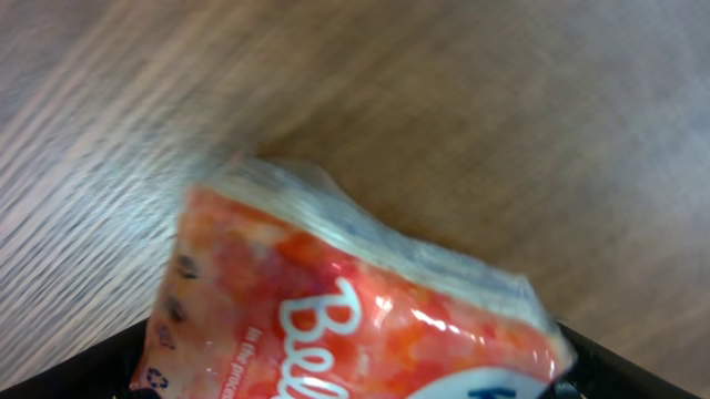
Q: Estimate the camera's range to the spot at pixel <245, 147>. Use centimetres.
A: 8 cm
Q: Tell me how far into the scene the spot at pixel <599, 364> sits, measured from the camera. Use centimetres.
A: 7 cm
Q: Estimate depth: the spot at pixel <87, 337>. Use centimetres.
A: 10 cm
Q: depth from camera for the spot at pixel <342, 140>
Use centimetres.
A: 8 cm
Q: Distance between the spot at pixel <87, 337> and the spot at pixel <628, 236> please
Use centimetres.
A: 15 cm
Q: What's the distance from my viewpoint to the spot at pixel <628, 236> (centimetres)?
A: 9 cm
